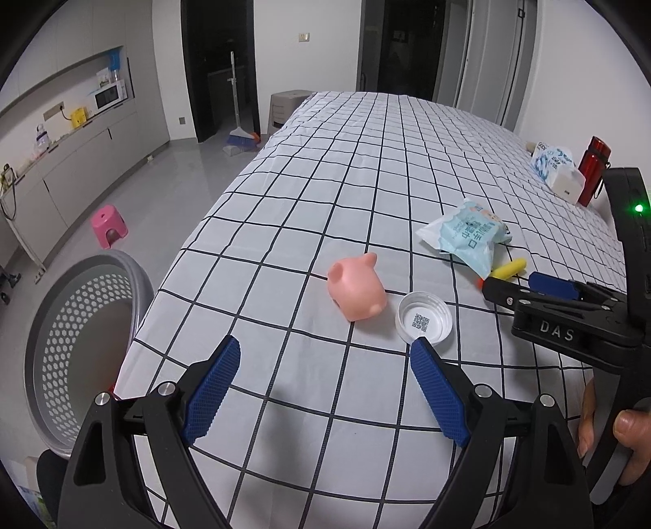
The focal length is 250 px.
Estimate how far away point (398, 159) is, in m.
0.330
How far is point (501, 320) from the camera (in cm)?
16.3
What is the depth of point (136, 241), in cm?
127.9
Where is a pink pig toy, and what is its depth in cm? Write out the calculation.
Position in the image: (356, 289)
Opposite edges: (348, 257), (363, 319)
Apparent span = √((363 − 348)² + (319 − 257)²) = 64 px
True span ≈ 4.1 cm
Distance = focal length × true span / apparent span = 250 × 4.1 / 64 = 16.0 cm
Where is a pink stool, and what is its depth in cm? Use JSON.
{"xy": [116, 228], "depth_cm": 124.3}
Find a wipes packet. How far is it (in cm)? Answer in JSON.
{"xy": [468, 232], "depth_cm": 18.7}
